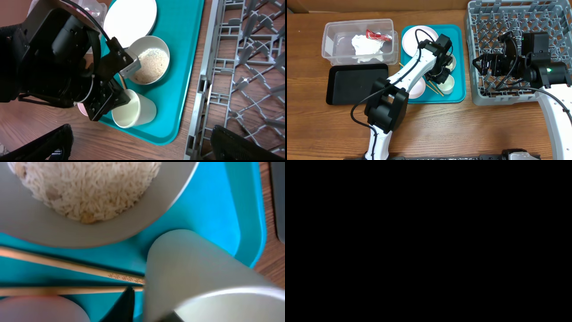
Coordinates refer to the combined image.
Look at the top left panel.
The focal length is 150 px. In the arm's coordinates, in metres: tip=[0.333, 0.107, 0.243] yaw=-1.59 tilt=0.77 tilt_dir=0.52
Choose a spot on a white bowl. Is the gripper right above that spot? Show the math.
White bowl: at (149, 60)
Where the gripper would land: (192, 116)
Gap right in the picture ≈ -0.096 m
Gap up in the picture ≈ 0.140 m
Picture right, in the arm's axes = (cos(yaw), sin(yaw)) = (cos(-1.59), sin(-1.59)) = (-0.019, -1.000)
Picture up, in the arm's axes = (-sin(yaw), cos(yaw)) = (1.000, -0.019)
Move = gap right × picture right + gap up × picture up = -0.096 × (-0.019, -1.000) + 0.140 × (1.000, -0.019) = (0.142, 0.093) m
Goal = tip + move = (0.333, 0.107) + (0.142, 0.093) = (0.475, 0.200) m
Length of the move = √(0.142² + 0.093²) = 0.170 m
Lined up (within 0.02 m)? 0.170 ≥ 0.02, so no
